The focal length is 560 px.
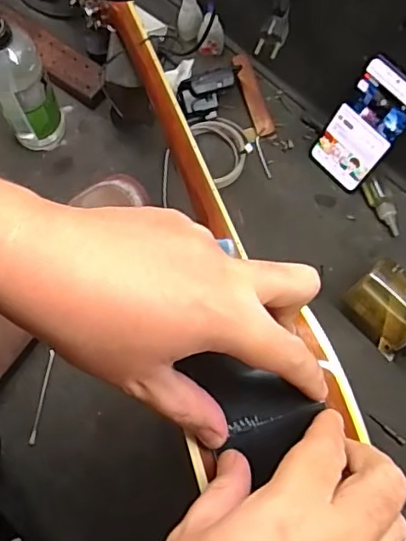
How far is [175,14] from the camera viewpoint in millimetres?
746

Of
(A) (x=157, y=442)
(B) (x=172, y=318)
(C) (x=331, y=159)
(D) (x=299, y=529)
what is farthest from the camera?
(C) (x=331, y=159)

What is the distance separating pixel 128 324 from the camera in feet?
0.85

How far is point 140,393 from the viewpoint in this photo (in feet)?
0.93

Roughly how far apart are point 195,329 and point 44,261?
0.251 feet

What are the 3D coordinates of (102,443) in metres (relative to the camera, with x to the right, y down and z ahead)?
(-0.110, 0.189, 0.610)

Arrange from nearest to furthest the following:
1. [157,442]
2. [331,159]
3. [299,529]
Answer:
[299,529] → [157,442] → [331,159]

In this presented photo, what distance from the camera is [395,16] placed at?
52.2cm

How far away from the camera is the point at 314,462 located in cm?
26.1

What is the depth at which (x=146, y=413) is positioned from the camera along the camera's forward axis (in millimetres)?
620

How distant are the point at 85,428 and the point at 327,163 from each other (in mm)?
423

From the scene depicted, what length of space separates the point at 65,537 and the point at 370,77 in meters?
0.57

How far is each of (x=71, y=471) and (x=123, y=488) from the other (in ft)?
0.19

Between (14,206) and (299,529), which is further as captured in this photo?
(14,206)

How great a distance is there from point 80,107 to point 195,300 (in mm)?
530

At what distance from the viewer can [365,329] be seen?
2.147 feet

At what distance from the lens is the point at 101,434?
61.3cm

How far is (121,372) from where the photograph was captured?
0.892 ft

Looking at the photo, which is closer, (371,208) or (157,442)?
(157,442)

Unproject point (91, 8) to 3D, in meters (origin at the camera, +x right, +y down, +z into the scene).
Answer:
(-0.133, -0.312, 0.656)

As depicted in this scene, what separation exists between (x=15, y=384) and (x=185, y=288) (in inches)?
16.78

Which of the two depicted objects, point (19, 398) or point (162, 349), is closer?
point (162, 349)

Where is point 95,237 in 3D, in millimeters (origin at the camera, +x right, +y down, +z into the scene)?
(-51, -16, 266)
